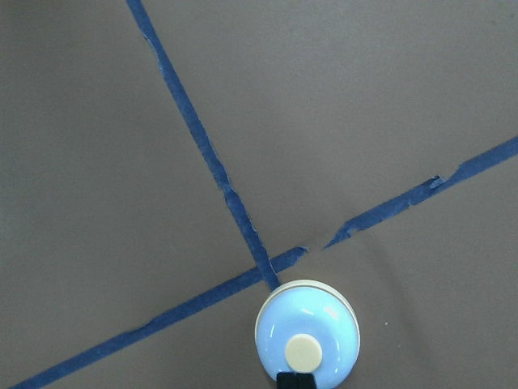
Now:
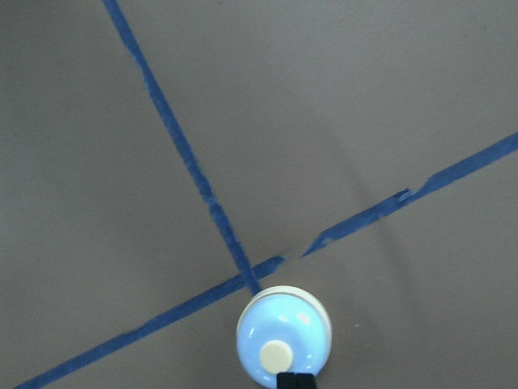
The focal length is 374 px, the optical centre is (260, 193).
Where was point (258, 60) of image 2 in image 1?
[280, 42]
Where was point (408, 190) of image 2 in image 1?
[438, 177]
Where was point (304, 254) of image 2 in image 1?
[327, 245]
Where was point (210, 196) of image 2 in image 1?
[226, 183]
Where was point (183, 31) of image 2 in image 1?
[201, 11]
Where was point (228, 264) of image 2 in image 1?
[244, 256]
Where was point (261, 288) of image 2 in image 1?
[280, 282]
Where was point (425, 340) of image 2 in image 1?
[458, 339]
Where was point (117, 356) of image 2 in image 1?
[117, 359]
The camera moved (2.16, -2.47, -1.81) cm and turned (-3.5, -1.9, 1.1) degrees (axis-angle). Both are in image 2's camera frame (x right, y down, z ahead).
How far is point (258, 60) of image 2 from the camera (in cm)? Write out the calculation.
In image 1: (280, 42)
Lens distortion: small
Corrected for the turn = (280, 42) rotated by (3.5, 1.9, -1.1) degrees = (290, 14)
Shift in y = 14 - 60 = -46 px
Pixels from centre = 14 - 193 = -179 px
Depth = (focal length · move down - pixels from centre · move ahead) / shift = (374 · (-2.47) - (-179) · (-1.81)) / (-46) = (-923.78 - 323.99) / (-46) = -1247.77 / (-46) = 27.1 cm
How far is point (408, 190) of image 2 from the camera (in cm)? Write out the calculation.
In image 1: (438, 177)
Lens distortion: small
Corrected for the turn = (438, 177) rotated by (3.5, 1.9, -1.1) degrees = (454, 150)
Shift in x = 454 - 408 = 46 px
Pixels from centre = 454 - 260 = 194 px
Depth = (focal length · move right - pixels from centre · move ahead) / shift = (374 · 2.16 - 194 · (-1.81)) / 46 = (807.84 - (-351.14)) / 46 = 1158.98 / 46 = 25.2 cm
